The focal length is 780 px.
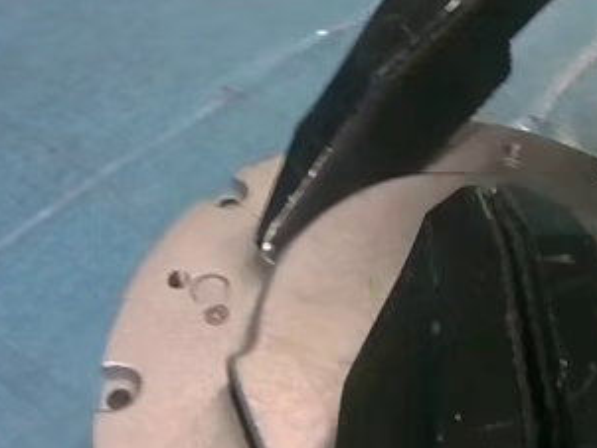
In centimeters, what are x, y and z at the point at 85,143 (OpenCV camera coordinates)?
(-4.7, -1.8, 18.0)

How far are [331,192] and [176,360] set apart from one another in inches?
1.21

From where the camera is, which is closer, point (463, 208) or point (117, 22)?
point (463, 208)

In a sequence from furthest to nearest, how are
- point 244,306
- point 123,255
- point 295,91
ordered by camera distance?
1. point 295,91
2. point 123,255
3. point 244,306

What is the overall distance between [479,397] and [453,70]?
65mm

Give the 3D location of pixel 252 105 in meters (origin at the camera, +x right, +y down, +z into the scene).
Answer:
(-0.011, -0.028, 0.185)

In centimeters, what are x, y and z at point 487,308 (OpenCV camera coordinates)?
(1.7, 0.8, 6.8)

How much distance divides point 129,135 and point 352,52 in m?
0.083

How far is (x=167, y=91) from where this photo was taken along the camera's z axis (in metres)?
0.190

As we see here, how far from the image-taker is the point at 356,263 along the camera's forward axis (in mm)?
107

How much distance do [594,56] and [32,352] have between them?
147mm

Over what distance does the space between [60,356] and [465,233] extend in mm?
91

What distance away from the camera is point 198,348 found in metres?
0.107

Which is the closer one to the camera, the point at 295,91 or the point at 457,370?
the point at 457,370

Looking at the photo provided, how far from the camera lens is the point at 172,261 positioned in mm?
116

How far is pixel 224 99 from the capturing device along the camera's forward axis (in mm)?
186

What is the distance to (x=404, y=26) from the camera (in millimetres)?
109

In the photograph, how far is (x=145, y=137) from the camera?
18.0 cm

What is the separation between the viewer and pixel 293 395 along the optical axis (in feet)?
0.316

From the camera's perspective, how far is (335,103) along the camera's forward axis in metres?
0.110

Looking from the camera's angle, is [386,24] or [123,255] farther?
[123,255]

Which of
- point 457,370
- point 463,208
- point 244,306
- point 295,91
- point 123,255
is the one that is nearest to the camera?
point 457,370

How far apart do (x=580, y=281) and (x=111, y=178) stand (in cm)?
12.3
